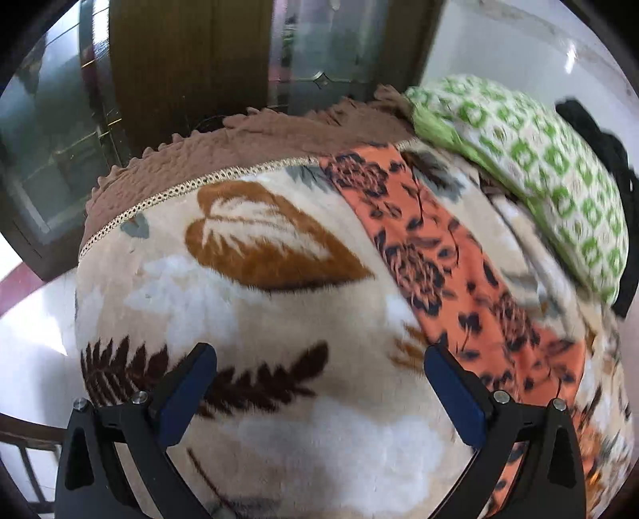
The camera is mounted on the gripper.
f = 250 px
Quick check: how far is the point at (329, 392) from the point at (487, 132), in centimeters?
approx 37.7 cm

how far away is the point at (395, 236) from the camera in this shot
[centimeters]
21.6 cm.

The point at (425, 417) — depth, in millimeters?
Depth: 136 mm.

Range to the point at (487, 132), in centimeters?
Approximately 24.5 cm.

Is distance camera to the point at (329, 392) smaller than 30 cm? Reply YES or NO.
YES

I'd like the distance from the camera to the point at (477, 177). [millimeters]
305 mm or so.

